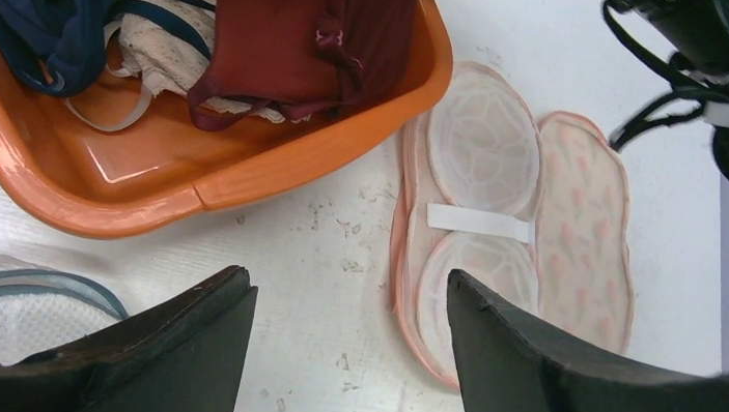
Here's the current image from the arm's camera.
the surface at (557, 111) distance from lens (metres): 0.54
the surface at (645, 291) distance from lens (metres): 0.58
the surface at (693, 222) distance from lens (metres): 0.67
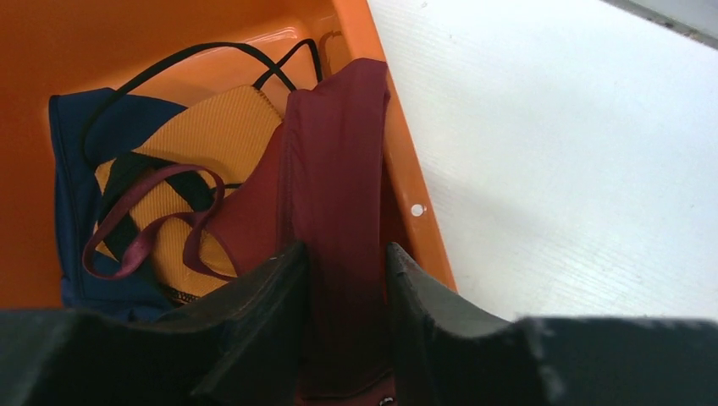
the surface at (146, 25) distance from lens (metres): 0.23
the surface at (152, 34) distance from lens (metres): 0.23
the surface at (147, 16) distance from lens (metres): 0.22
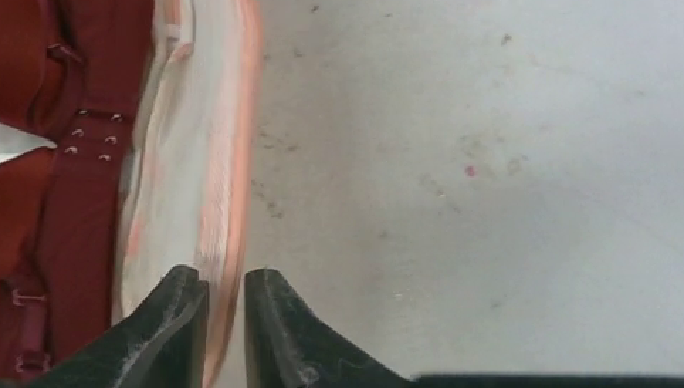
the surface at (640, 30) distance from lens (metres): 0.33
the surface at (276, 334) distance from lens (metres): 0.10
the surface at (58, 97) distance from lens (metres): 0.32
